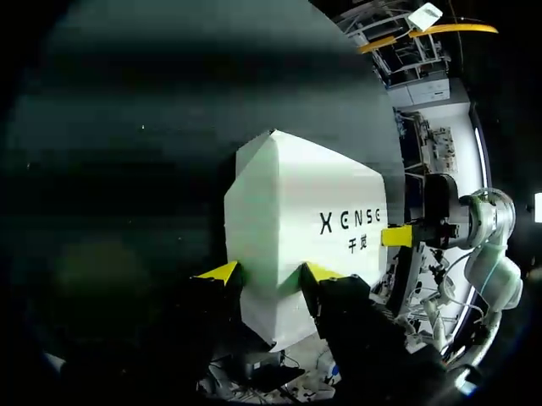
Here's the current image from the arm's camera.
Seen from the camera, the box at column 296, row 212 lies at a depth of 103 mm.
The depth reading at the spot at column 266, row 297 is 97 mm.
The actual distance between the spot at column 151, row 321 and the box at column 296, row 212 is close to 125 mm.
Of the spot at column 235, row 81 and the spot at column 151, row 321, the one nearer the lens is the spot at column 151, row 321.
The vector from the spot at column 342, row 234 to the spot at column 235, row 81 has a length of 156 mm.
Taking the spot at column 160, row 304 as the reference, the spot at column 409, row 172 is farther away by 3202 mm.
